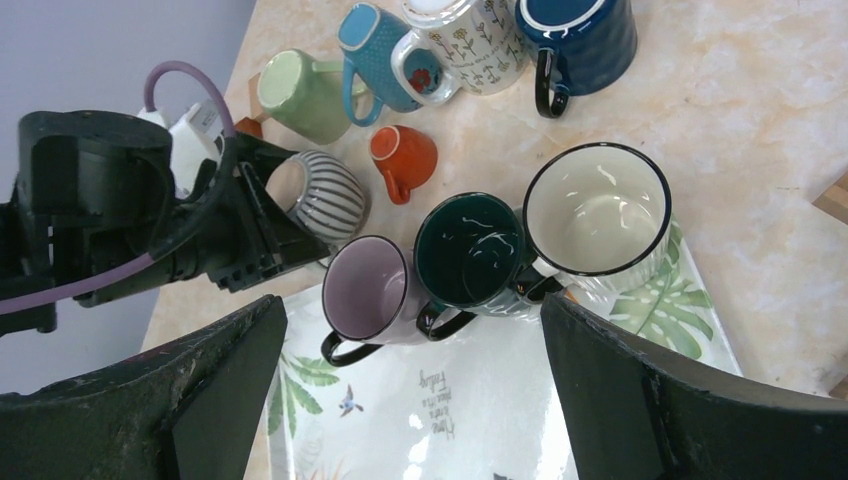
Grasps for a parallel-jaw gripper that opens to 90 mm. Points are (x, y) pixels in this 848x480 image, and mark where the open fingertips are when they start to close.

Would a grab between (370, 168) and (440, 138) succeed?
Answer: Yes

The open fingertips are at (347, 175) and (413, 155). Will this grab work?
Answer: No

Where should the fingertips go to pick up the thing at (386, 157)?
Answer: [[372, 173], [439, 148]]

